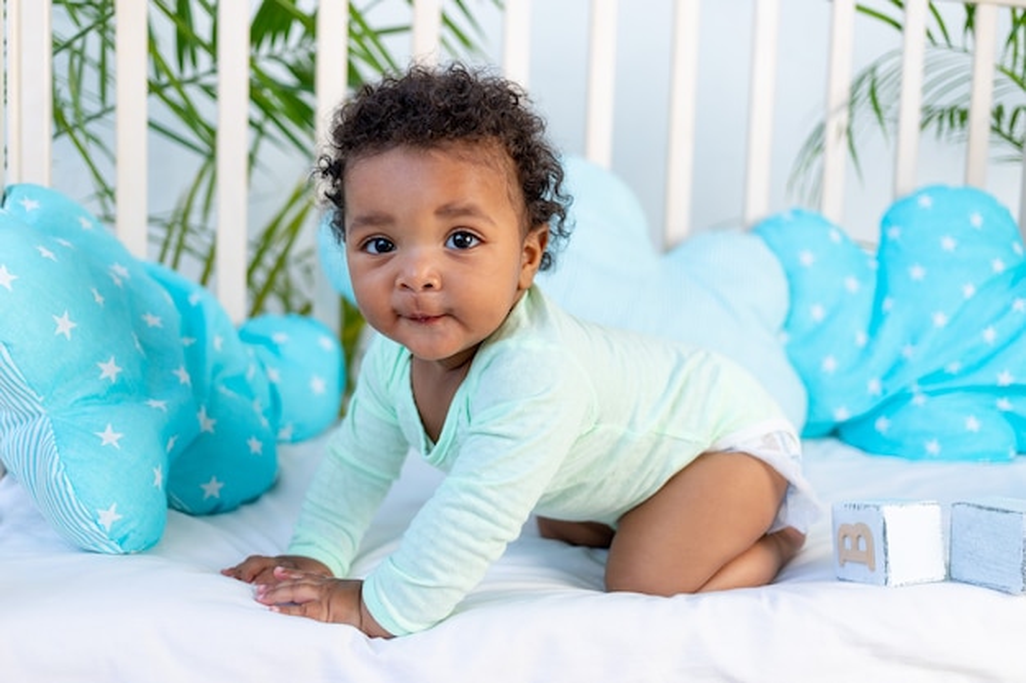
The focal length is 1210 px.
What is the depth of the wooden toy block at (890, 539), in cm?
91.7
